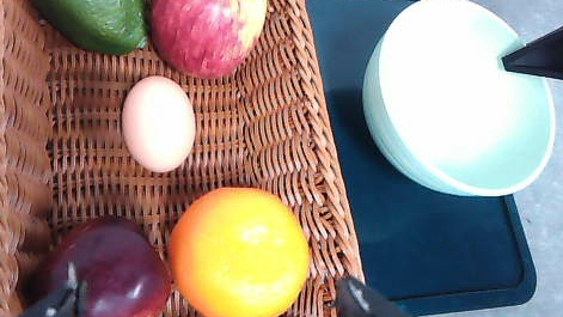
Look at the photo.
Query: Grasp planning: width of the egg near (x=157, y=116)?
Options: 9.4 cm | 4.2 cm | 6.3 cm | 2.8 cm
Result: 4.2 cm
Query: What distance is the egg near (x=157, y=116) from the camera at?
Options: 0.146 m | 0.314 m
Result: 0.314 m
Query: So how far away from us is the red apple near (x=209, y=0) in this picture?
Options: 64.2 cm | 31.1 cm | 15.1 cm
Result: 31.1 cm
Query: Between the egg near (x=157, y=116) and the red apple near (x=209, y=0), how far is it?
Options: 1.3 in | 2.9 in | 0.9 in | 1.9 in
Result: 2.9 in
